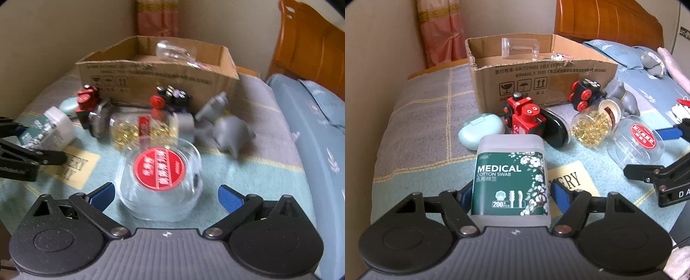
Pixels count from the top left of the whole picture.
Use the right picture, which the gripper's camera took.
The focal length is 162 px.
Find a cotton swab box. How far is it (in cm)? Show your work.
Pixel: (510, 183)
Edges: (473, 182), (548, 179)
Apparent size = √((548 − 473)² + (182 − 179)²) = 75 px
Actual size ≈ 5.5 cm
Depth = focal length × actual size ÷ apparent size = 162 × 5.5 ÷ 75 = 11.9 cm
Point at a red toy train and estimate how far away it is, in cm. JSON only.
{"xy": [524, 118], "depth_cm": 16.8}
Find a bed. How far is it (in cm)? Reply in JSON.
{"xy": [416, 138], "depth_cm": 19.8}
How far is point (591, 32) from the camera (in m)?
0.927
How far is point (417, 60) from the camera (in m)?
0.574
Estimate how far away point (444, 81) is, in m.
0.307
